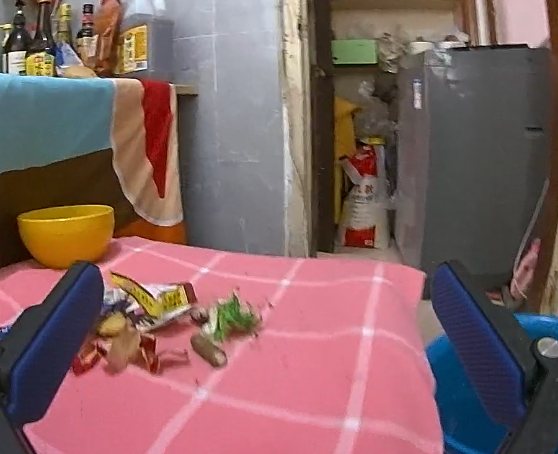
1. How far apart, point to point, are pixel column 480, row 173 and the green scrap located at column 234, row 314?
approximately 42 inches
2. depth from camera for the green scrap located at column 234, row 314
approximately 13 inches
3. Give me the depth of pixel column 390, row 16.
approximately 71 inches
